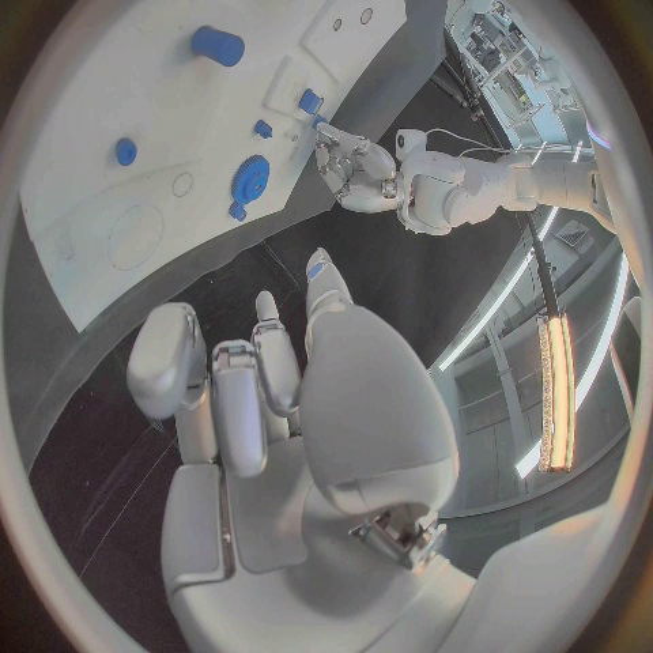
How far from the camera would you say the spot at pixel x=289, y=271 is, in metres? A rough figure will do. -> Roughly 0.93 m.
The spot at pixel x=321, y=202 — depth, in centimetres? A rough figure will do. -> About 58 cm from the camera.
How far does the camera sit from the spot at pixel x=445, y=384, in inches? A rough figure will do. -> That's 79 in.
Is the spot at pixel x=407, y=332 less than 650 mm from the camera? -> nope
